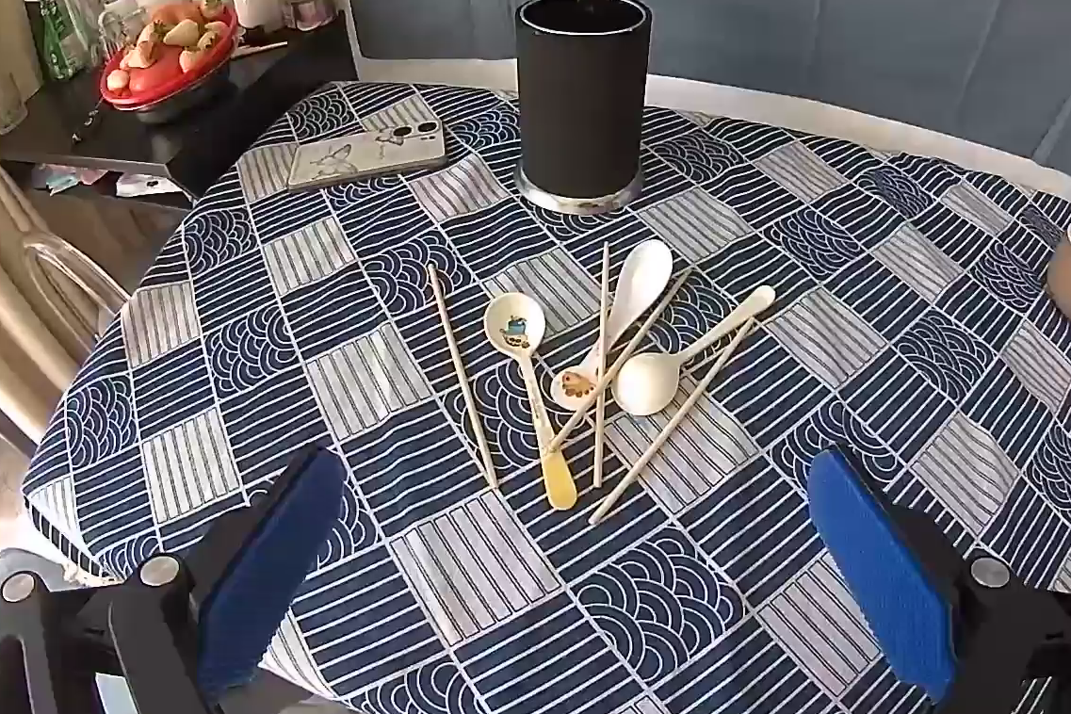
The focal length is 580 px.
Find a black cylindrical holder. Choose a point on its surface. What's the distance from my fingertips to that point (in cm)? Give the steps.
Where the fingertips would meet: at (570, 437), depth ≈ 13.1 cm
Black cylindrical holder: at (581, 44), depth ≈ 38.4 cm
Ahead = object depth - fingertip depth = 38.4 - 13.1 = 25.3 cm
Right of the fingertips ≈ 0.8 cm
Down from the fingertips ≈ -20.4 cm
Straight-line distance = √(ahead² + right² + down²) = √(25.3² + 0.8² + (-20.4)²) = 32.5 cm
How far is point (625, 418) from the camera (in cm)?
35.6
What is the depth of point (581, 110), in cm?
42.3
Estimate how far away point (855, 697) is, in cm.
22.8
